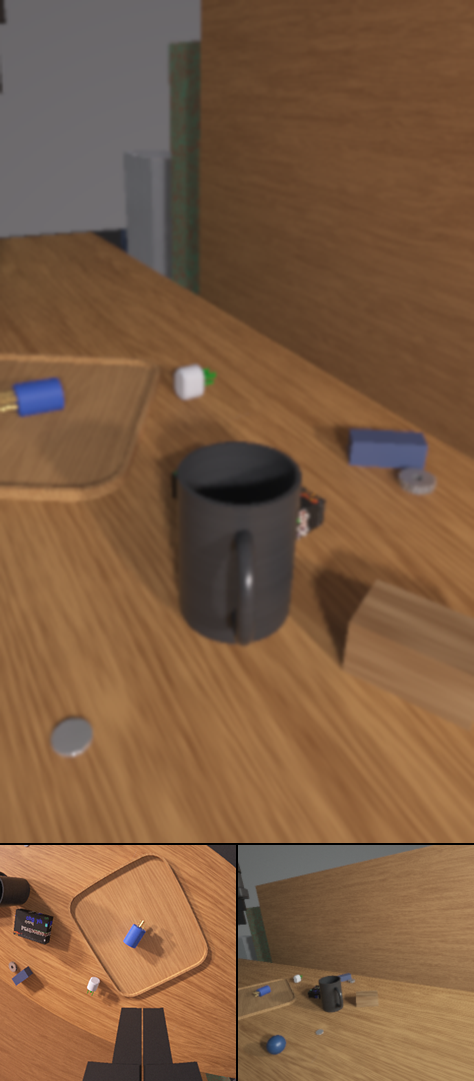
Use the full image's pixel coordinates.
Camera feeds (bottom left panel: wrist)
Input: Taking depth into account, what's the distance between the box near (33, 926) and pixel (7, 1055)? [millimetres] A rough figure will do. Number only.
Output: 519
Input: Taking depth into account, what's the distance between the mug near (11, 891) and the charger near (93, 984)? [millimetres] A rough figure will do. Number only.
Output: 289
Input: whats closer to the camera the charger near (93, 984) or the plug near (134, 935)
Output: plug
